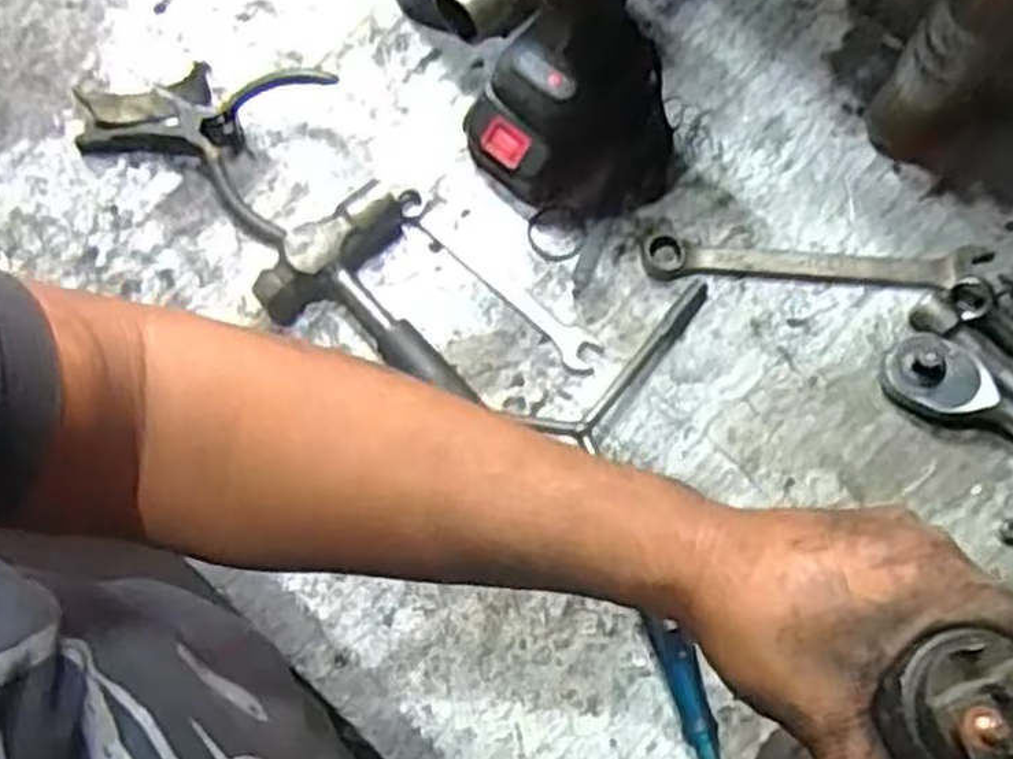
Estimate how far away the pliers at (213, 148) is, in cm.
67.3
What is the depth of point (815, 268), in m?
0.662
